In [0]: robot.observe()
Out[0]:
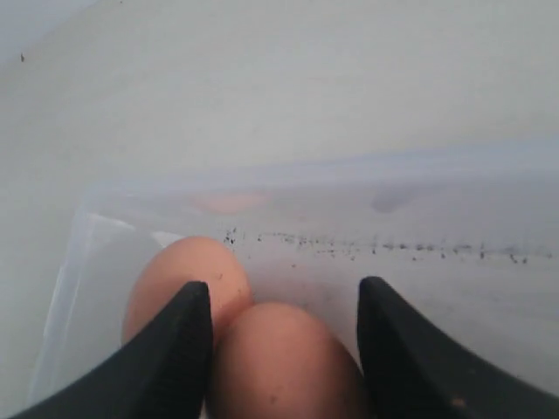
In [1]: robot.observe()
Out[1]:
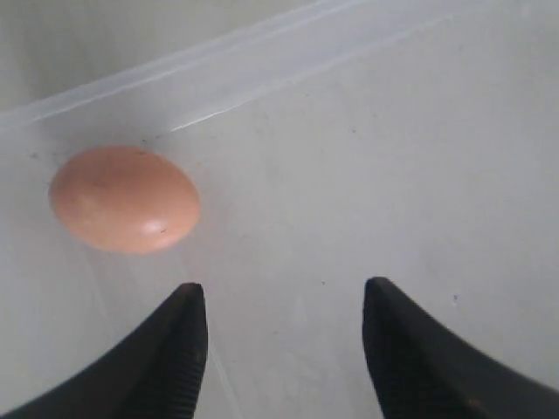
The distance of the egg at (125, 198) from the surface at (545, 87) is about 22.1 cm.
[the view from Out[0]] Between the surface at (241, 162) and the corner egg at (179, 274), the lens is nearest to the corner egg at (179, 274).
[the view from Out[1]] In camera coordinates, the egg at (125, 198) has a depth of 15.7 cm.
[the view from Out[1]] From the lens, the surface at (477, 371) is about 7.3 cm away.
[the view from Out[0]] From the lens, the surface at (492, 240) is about 12.1 cm away.
